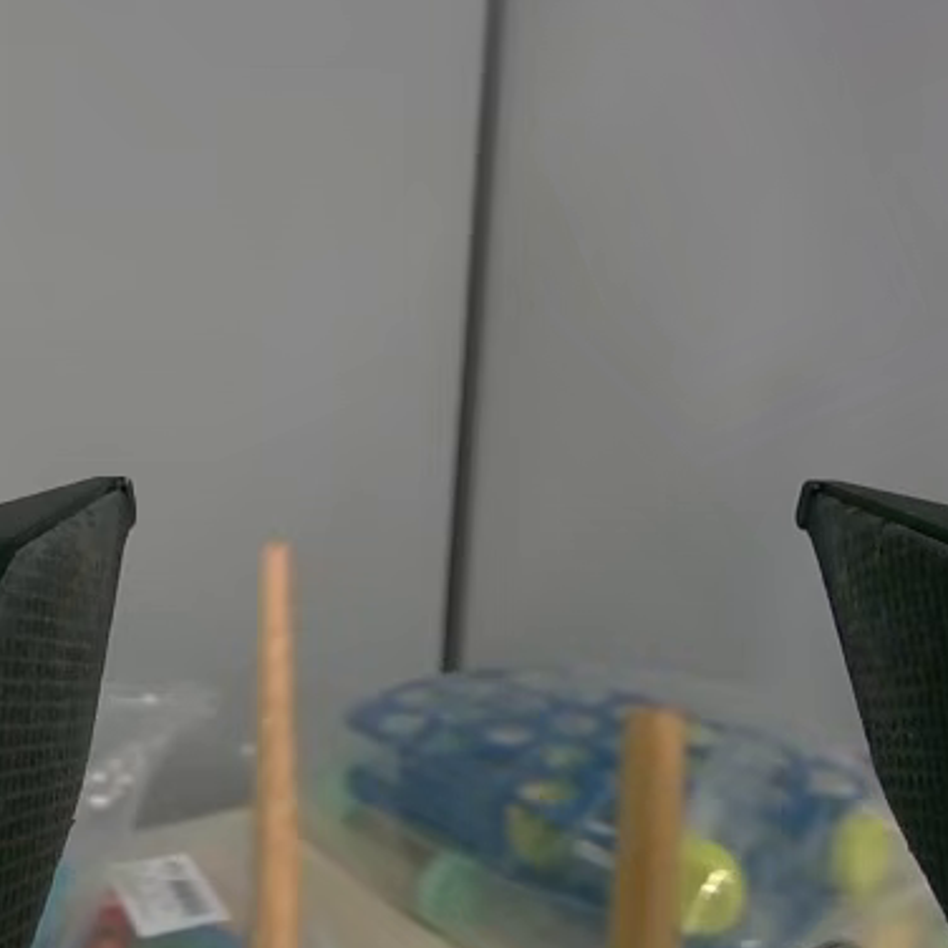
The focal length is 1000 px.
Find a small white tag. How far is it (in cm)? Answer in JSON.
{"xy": [165, 893], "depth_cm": 40.1}
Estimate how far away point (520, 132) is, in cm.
82.5
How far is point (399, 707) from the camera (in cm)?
56.0
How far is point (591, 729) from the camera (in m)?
0.487
